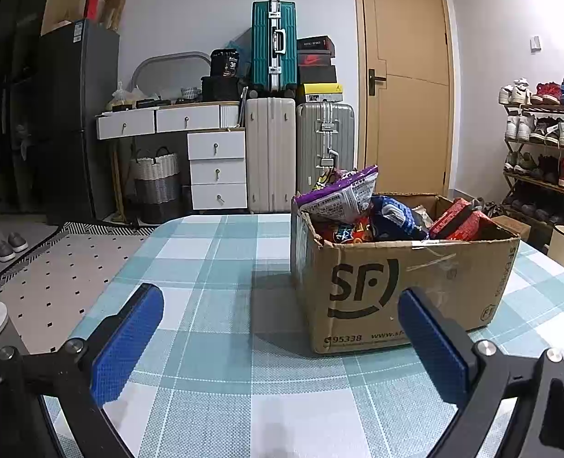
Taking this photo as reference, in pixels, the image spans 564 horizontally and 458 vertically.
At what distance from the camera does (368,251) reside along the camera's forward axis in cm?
18.6

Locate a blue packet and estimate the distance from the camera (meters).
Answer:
(398, 217), 0.220 meters

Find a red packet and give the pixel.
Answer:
(459, 217)

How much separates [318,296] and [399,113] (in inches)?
90.65

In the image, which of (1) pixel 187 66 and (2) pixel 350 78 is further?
(2) pixel 350 78

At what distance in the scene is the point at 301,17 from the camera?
1.697 meters

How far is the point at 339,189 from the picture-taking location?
25.6cm

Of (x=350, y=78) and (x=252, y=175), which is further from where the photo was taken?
(x=350, y=78)

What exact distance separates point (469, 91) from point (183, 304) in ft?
8.819

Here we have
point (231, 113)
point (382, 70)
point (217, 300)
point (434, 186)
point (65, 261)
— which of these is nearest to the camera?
point (217, 300)

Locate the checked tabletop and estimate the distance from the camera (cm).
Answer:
[214, 265], 37.6 cm

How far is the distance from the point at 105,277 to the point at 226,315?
111.3cm

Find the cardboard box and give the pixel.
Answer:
[402,284]

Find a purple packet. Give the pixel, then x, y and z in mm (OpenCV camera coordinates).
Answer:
(340, 196), at (55, -30, 259)

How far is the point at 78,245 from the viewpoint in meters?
1.357

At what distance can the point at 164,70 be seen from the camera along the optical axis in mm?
1694

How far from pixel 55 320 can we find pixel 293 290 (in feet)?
3.332

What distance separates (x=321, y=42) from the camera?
1532mm

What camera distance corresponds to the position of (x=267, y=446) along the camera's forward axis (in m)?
0.144

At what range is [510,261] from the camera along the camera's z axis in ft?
0.635

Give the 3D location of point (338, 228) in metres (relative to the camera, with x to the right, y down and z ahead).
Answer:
(0.055, -0.001, 0.271)

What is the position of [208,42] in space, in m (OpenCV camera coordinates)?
(-0.548, -1.370, 1.705)
